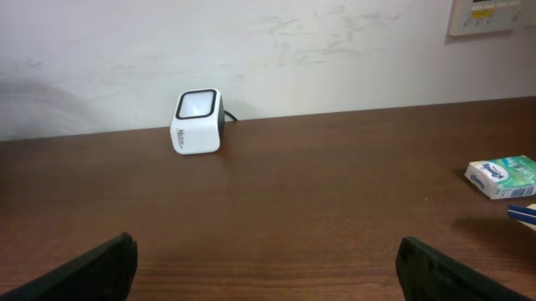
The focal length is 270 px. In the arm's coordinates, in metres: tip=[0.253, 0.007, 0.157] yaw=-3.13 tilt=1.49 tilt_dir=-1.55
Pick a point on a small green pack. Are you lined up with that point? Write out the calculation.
Small green pack: pixel (503, 176)
Spot straight below the gripper: below the image
Offset right in the image ~ 0.271 m
Offset up in the image ~ 0.205 m
Image right, in the arm's axes = (cos(yaw), sin(yaw)) = (cos(-3.13), sin(-3.13)) = (-1.000, -0.012)
Image up, in the arm's axes = (-sin(yaw), cos(yaw)) = (0.012, -1.000)
Move = offset right * image right + offset up * image up = 0.271 * (-1.000, -0.012) + 0.205 * (0.012, -1.000) = (-0.269, -0.208) m
Goal = tip + move = (0.253, 0.007) + (-0.269, -0.208) = (-0.016, -0.201) m
Distance to move = sqrt((-0.269)**2 + (-0.208)**2) = 0.340 m
Lined up (within 0.02 m)? 0.340 >= 0.02, so no
